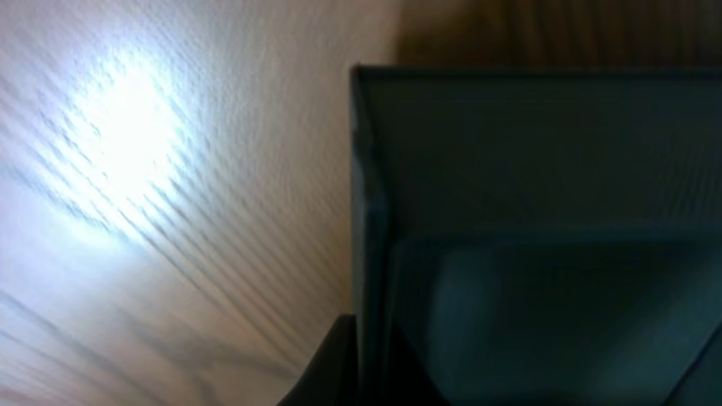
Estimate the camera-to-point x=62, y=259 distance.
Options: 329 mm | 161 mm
161 mm
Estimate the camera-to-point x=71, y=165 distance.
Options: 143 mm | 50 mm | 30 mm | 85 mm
143 mm
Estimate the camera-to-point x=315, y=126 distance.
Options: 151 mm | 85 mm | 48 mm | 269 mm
151 mm
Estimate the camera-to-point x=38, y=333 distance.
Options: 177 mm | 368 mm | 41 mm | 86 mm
177 mm
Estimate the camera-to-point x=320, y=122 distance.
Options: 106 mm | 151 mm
151 mm
